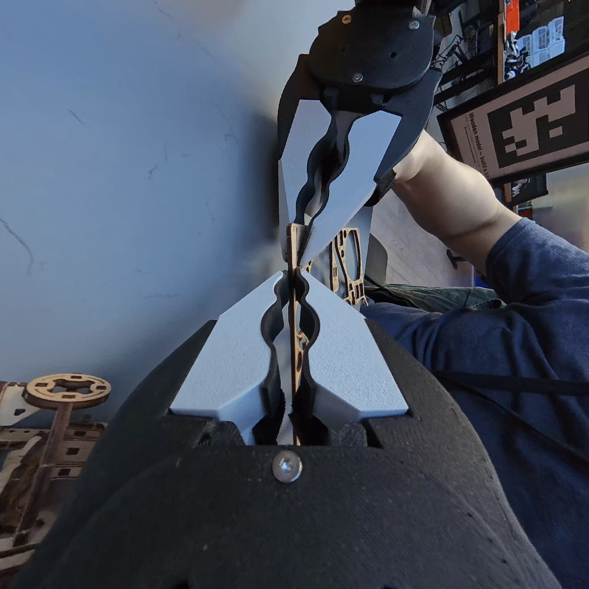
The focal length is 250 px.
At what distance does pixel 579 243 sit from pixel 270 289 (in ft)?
17.901

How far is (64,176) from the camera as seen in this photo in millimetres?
103

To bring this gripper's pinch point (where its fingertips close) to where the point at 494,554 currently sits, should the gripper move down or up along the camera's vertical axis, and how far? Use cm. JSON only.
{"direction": "down", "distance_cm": 5.6}

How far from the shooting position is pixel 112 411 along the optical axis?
114 mm

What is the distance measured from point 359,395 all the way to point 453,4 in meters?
3.427

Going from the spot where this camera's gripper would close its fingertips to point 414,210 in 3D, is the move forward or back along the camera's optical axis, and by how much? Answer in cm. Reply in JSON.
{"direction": "forward", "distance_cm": 19.1}

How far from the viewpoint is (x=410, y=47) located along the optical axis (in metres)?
0.142

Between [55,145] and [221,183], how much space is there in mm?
77

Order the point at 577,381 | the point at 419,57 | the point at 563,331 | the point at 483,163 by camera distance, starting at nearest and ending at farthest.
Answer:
the point at 419,57, the point at 577,381, the point at 563,331, the point at 483,163

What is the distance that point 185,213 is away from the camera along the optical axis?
14.0 cm

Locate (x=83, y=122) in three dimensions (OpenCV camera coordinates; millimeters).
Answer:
(-92, -75, 108)

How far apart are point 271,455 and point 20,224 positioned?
12.4cm

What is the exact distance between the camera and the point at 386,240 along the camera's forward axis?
2003 millimetres

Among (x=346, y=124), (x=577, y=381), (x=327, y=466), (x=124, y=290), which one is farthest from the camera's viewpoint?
(x=577, y=381)

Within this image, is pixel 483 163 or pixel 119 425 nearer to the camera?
pixel 119 425

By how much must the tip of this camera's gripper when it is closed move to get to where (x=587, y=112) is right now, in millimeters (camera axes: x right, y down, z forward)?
(592, -353, 346)

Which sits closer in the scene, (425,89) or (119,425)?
(119,425)

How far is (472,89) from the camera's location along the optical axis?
329.7 centimetres

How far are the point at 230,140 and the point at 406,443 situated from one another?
0.185 metres

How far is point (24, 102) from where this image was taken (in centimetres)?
9.5

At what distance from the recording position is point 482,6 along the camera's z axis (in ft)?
10.382

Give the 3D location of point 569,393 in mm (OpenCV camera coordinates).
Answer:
(288, 104, 259)

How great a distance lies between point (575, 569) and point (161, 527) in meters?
0.379

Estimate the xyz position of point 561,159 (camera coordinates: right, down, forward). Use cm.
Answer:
(62.6, -31.6, 58.0)

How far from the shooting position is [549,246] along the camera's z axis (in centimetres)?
32.6

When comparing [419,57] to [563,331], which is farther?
[563,331]

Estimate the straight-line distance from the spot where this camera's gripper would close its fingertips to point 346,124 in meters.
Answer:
0.109
